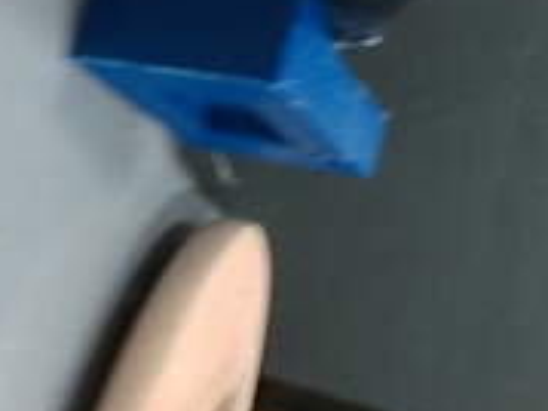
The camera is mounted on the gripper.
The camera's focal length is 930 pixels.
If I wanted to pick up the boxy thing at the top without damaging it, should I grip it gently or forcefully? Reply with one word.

Gently

Need the closer of the point at 22,87 and the point at 185,384 to the camera.

point at 22,87

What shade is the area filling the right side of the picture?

Dark grey

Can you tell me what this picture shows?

A blurry close-up of a blue boxy object with a dark opening and a pale beige piece with a rounded end, against dark grey and light grey areas.

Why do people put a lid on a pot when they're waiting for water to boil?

To keep the heat in

Does the point at 378,391 lie farther from the camera than the point at 157,299? Yes or no?

Yes.

